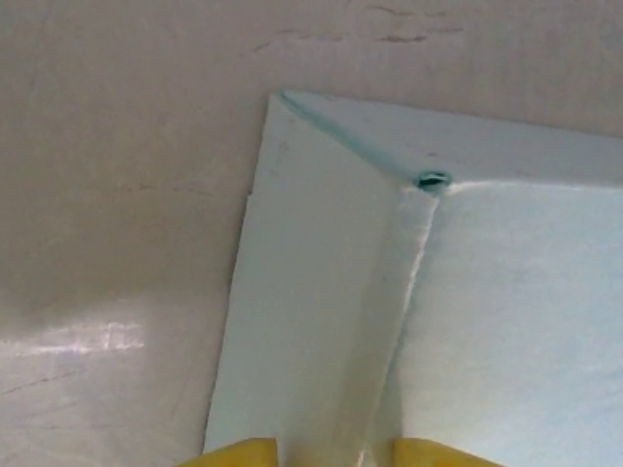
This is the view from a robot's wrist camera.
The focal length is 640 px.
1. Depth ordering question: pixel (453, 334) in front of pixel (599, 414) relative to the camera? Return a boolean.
true
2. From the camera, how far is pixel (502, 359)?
0.098 m
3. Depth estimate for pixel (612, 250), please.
0.100 m
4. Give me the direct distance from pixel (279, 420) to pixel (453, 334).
0.032 m
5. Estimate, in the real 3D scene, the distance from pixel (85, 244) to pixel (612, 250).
0.083 m
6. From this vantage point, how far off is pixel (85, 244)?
0.100 m
